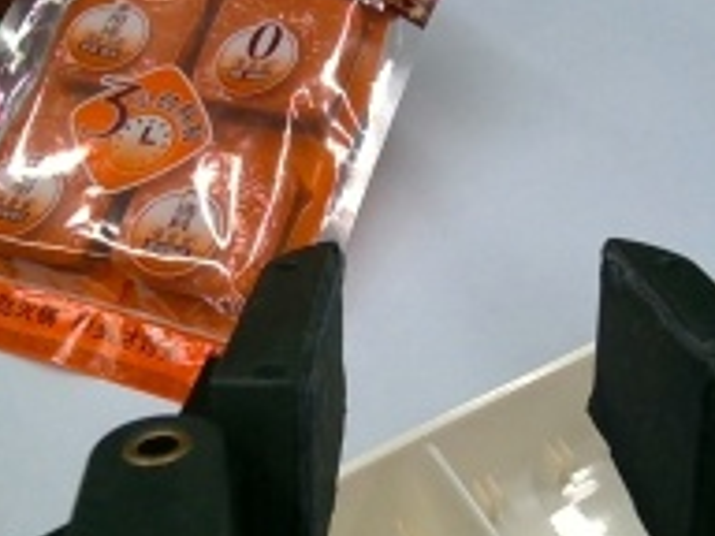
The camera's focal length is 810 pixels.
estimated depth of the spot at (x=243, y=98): 32.0 cm
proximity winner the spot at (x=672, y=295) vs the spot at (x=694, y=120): the spot at (x=672, y=295)
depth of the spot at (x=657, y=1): 44.1 cm
